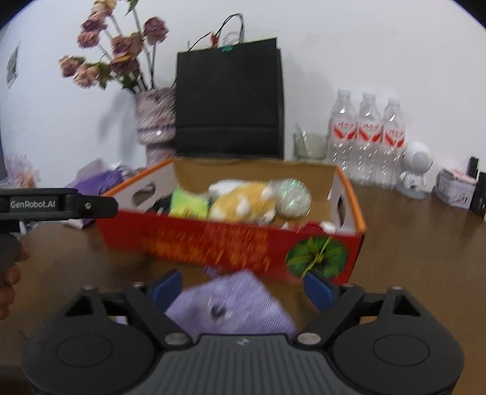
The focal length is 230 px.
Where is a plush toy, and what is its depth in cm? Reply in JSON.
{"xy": [250, 202], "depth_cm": 29.2}
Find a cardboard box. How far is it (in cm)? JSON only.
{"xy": [275, 252], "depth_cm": 20.8}
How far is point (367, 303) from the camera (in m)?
0.079
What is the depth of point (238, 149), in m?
0.484
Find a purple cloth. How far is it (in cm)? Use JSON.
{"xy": [228, 305], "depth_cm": 18.7}
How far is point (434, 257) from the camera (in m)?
0.238
